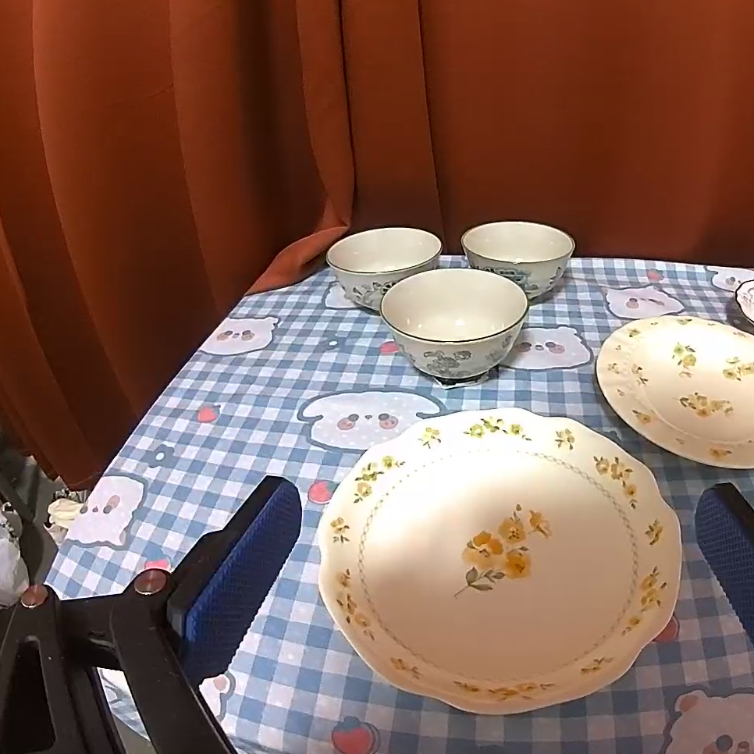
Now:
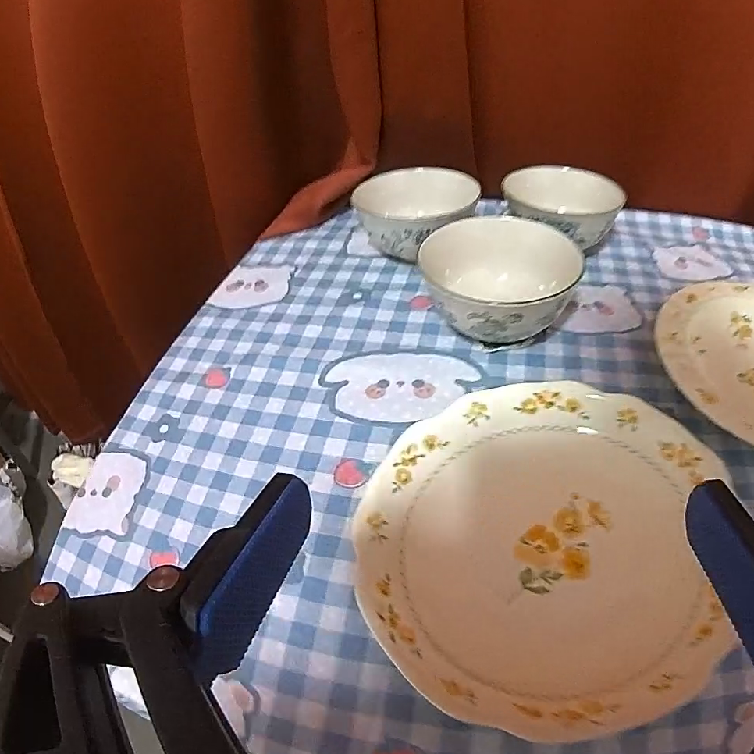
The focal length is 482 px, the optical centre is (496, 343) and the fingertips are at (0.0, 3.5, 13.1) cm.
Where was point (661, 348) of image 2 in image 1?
[600, 377]
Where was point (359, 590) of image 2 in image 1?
[323, 585]
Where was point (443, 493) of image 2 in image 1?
[399, 505]
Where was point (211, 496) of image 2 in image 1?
[200, 512]
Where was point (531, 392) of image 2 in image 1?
[478, 418]
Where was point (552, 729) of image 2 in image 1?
[487, 703]
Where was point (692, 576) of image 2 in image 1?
[626, 574]
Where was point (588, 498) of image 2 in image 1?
[530, 509]
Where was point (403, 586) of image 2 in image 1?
[361, 581]
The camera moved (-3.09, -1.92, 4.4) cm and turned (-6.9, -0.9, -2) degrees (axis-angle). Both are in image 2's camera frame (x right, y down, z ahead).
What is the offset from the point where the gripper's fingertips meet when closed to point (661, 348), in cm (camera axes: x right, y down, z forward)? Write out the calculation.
Same point in image 1: (600, 377)
Lens distortion: too large to triangulate
Depth ≈ 34.4 cm
Right of the camera ≈ 12.3 cm
Down from the camera ≈ 0.4 cm
From the fingertips = (right, down, depth) - fingertips = (12.3, 0.4, 34.4) - (0.0, 3.5, 13.1) = (12.3, -3.1, 21.3) cm
Would closing now pinch that exact spot? no
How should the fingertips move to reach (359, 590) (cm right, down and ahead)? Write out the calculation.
Same point in image 1: (323, 585)
Lens distortion: large, but it has little effect on this depth
Without the rotation = (323, 585) rotated by (6.9, 0.9, 2) degrees = (333, 510)
Parallax in y = 510 - 590 = -80 px
Pixels from centre = 510 - 343 = 167 px
Depth = (focal length * move down - pixels from centre * move ahead) / parallax = (482 * (-1.92) - 167 * 4.4) / (-80) = (-925.44 - 734.8) / (-80) = -1660.24 / (-80) = 20.8 cm
Right of the camera ≈ -6.8 cm
Down from the camera ≈ 12.2 cm
From the fingertips = (right, down, depth) - fingertips = (-6.8, 12.2, 20.8) - (0.0, 3.5, 13.1) = (-6.8, 8.7, 7.7) cm
Would closing now pinch that exact spot? no
